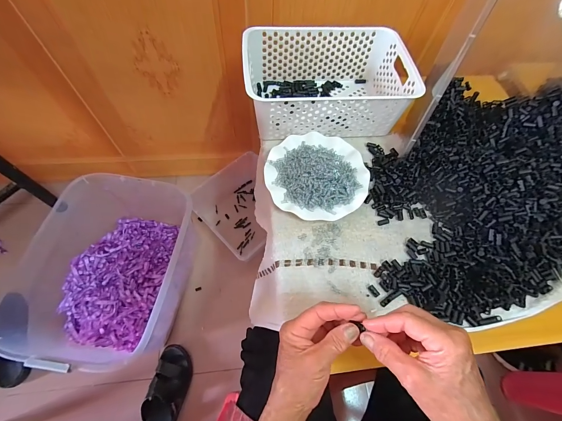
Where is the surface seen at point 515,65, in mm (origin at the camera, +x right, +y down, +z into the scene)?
(623, -387, 709)

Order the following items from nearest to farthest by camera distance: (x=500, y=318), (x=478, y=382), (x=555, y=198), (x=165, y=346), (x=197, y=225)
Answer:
(x=478, y=382), (x=500, y=318), (x=555, y=198), (x=165, y=346), (x=197, y=225)

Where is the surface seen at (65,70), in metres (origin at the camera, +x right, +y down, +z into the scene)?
(-0.509, -0.331, 0.630)

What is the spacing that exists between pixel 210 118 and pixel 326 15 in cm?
41.2

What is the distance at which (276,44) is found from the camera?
54.1cm

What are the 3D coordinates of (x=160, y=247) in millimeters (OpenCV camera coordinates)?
(-402, 124, 885)

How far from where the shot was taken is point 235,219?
0.989 m

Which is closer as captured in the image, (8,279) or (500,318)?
(500,318)

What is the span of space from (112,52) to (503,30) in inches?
38.60

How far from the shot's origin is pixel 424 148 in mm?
467

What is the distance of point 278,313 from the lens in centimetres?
40.1

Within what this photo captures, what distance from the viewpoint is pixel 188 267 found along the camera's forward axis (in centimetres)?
87.8

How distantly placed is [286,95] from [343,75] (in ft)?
0.479

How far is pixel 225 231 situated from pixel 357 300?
652mm

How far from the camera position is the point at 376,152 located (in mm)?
524

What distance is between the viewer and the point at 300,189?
0.453 meters

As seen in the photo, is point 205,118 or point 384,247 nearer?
point 384,247

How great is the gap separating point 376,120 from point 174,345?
31.93 inches

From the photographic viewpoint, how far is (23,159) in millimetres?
851

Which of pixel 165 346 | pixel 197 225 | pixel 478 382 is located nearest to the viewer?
pixel 478 382

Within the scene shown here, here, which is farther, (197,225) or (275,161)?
(197,225)

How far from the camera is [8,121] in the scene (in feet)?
2.502

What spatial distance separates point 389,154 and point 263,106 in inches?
10.36
